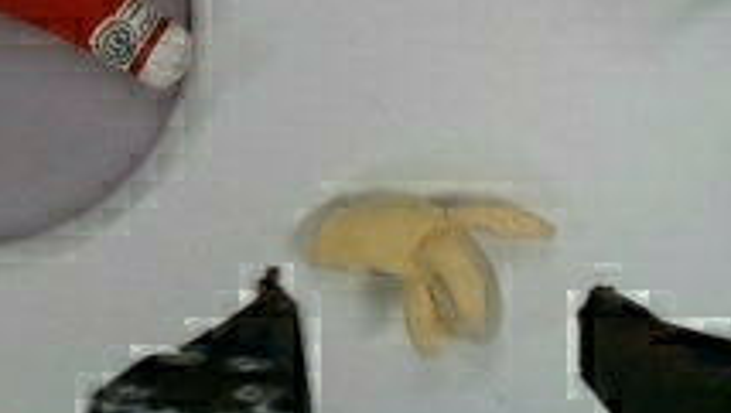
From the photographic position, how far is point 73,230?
21.65 inches

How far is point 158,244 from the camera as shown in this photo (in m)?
0.556

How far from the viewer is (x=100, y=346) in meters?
0.553

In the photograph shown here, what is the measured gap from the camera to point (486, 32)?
0.572 m

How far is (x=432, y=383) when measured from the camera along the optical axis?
0.578 metres

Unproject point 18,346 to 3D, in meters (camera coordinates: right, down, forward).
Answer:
(-0.183, 0.075, 0.548)

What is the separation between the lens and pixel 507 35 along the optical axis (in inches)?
22.57

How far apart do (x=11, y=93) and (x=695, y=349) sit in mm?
460

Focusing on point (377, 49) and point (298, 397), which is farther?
point (377, 49)

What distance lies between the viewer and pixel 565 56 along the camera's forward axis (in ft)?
1.893

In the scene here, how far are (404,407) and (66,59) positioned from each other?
10.23 inches

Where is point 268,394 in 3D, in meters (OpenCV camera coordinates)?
(-0.011, 0.022, 0.123)

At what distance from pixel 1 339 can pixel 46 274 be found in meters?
0.042

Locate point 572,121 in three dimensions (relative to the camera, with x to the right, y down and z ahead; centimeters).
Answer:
(10.9, -4.6, 57.8)

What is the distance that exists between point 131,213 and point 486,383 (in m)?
0.210

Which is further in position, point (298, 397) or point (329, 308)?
point (329, 308)

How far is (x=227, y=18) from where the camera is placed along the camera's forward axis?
21.97 inches

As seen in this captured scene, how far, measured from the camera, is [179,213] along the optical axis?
55.6cm

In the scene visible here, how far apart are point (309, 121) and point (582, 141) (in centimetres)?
14.6

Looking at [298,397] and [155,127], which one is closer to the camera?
[298,397]

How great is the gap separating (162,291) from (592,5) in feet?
0.907
